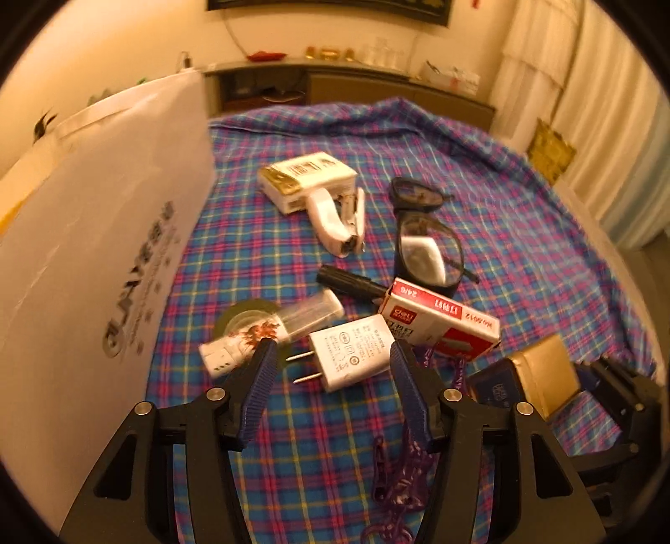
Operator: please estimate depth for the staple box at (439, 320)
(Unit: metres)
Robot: 0.126 metres.
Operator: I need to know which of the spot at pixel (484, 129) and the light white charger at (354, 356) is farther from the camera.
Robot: The spot at pixel (484, 129).
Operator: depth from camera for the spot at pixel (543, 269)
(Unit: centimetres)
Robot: 20.2 centimetres.
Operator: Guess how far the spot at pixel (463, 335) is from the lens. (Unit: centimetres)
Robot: 12.7 centimetres.
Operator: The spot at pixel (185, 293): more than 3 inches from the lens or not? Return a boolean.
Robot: True
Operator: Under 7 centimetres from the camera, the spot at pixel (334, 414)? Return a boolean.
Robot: False
